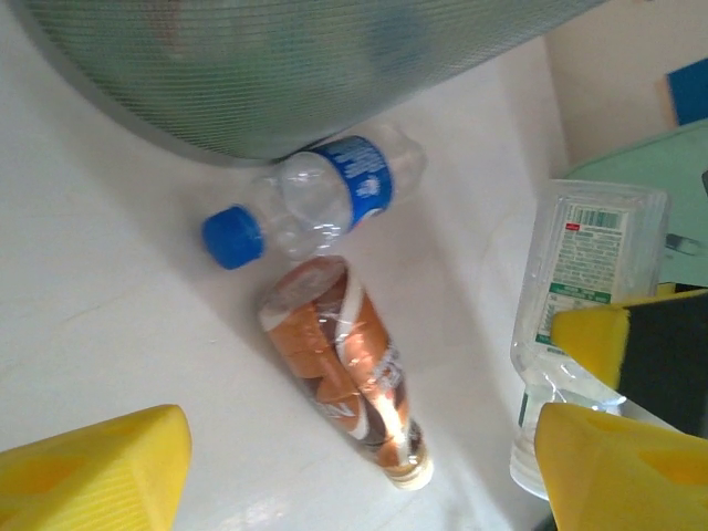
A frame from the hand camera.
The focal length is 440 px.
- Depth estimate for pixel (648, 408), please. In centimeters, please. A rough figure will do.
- roughly 17 centimeters
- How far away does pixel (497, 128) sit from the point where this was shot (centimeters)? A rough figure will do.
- roughly 50 centimeters
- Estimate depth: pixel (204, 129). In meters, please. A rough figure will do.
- roughly 0.22 meters
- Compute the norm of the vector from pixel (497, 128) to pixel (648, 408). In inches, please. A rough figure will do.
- roughly 16 inches
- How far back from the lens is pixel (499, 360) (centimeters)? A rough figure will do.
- roughly 42 centimeters
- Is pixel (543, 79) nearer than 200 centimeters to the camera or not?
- yes
